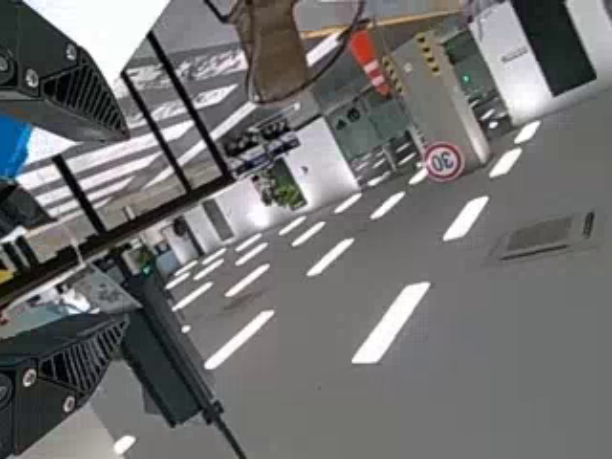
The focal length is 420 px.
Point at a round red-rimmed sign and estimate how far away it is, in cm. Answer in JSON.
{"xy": [444, 153], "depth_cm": 458.3}
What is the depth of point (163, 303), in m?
2.05
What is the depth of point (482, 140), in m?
7.50
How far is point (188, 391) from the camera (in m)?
2.00
